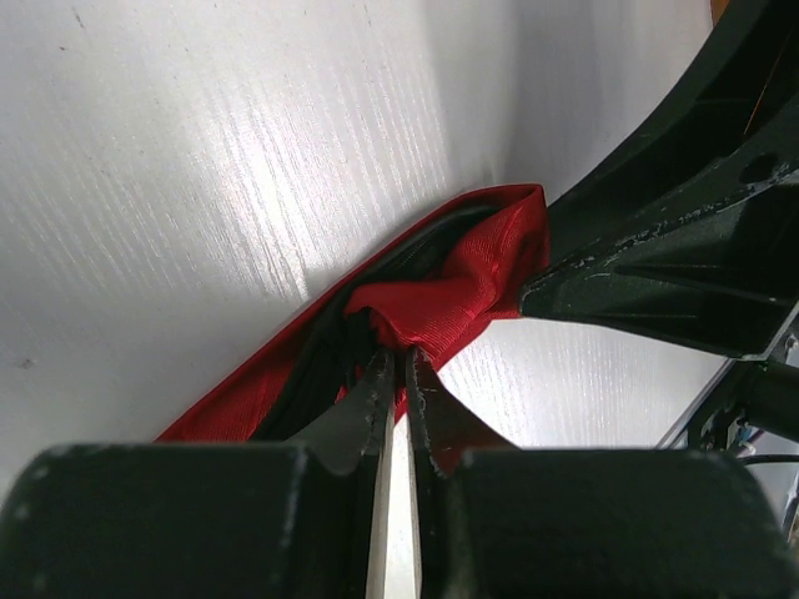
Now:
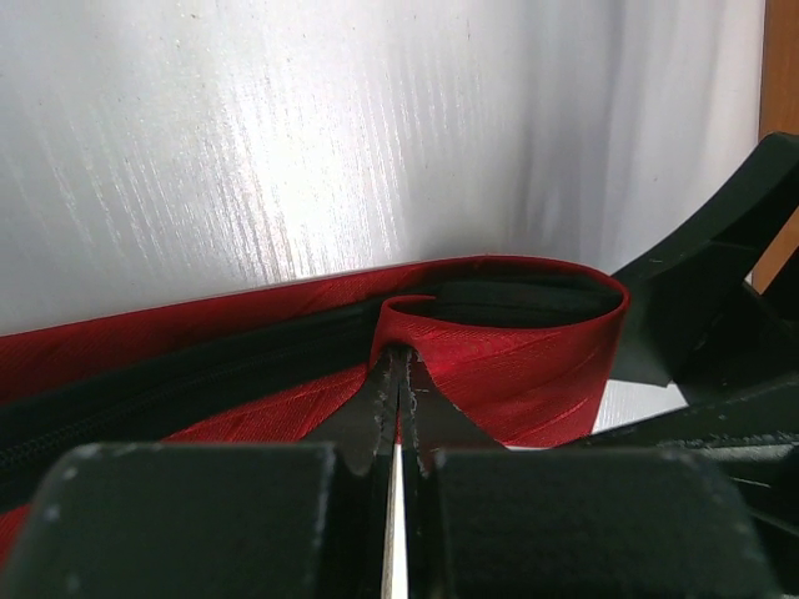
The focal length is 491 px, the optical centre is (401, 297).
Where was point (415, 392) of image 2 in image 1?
on the gripper
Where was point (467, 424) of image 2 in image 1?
on the gripper
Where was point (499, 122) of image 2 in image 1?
[417, 106]
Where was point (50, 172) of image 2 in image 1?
out of view
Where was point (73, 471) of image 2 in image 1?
on the gripper
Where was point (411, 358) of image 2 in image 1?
on the gripper
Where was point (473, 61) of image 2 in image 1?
[377, 49]
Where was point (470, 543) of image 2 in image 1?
on the gripper
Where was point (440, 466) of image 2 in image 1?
on the gripper
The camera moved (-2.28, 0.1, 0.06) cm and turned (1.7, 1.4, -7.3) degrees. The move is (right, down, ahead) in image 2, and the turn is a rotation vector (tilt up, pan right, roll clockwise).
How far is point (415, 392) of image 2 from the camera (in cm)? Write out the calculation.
Match in image 1: it moves with the camera, so can't triangulate
Estimated depth ≈ 10.8 cm
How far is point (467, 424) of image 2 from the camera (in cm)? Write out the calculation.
Match in image 1: it moves with the camera, so can't triangulate
Estimated depth ≈ 9.0 cm
